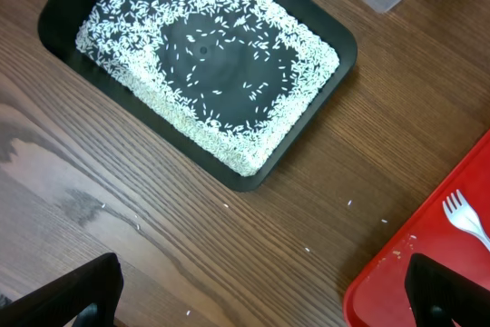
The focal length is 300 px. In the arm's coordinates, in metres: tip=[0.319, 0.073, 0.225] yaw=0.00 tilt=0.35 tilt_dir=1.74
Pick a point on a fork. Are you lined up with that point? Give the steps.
Fork: pixel (460, 213)
Going straight down, the gripper lands at: (278, 170)
Error right in the picture ≈ 0.198 m
Error up in the picture ≈ -0.042 m
Picture right, in the arm's axes = (cos(yaw), sin(yaw)) = (cos(0.00), sin(0.00)) = (1.000, 0.000)
Picture up, in the arm's axes = (-sin(yaw), cos(yaw)) = (0.000, 1.000)
Move = error right × picture right + error up × picture up = 0.198 × (1.000, 0.000) + (-0.042) × (0.000, 1.000) = (0.198, -0.042) m
Target = tip + move = (0.319, 0.073) + (0.198, -0.042) = (0.517, 0.031) m
Distance to move = √(0.198² + (-0.042)²) = 0.202 m
Lined up (within 0.02 m)? 0.202 ≥ 0.02, so no
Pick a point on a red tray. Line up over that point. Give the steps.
Red tray: pixel (376, 307)
Going straight down, the gripper lands at: (278, 170)
Error right in the picture ≈ 0.117 m
Error up in the picture ≈ -0.159 m
Picture right, in the arm's axes = (cos(yaw), sin(yaw)) = (cos(0.00), sin(0.00)) = (1.000, 0.000)
Picture up, in the arm's axes = (-sin(yaw), cos(yaw)) = (0.000, 1.000)
Move = error right × picture right + error up × picture up = 0.117 × (1.000, 0.000) + (-0.159) × (0.000, 1.000) = (0.117, -0.159) m
Target = tip + move = (0.319, 0.073) + (0.117, -0.159) = (0.436, -0.086) m
Distance to move = √(0.117² + (-0.159)²) = 0.197 m
Lined up to begin with (within 0.02 m)? 0.197 ≥ 0.02, so no
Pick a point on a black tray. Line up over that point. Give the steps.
Black tray: pixel (53, 30)
Going straight down, the gripper lands at: (278, 170)
Error right in the picture ≈ -0.230 m
Error up in the picture ≈ 0.144 m
Picture right, in the arm's axes = (cos(yaw), sin(yaw)) = (cos(0.00), sin(0.00)) = (1.000, 0.000)
Picture up, in the arm's axes = (-sin(yaw), cos(yaw)) = (0.000, 1.000)
Move = error right × picture right + error up × picture up = -0.230 × (1.000, 0.000) + 0.144 × (0.000, 1.000) = (-0.230, 0.144) m
Target = tip + move = (0.319, 0.073) + (-0.230, 0.144) = (0.089, 0.217) m
Distance to move = √((-0.230)² + 0.144²) = 0.271 m
Lined up to begin with (within 0.02 m)? 0.271 ≥ 0.02, so no
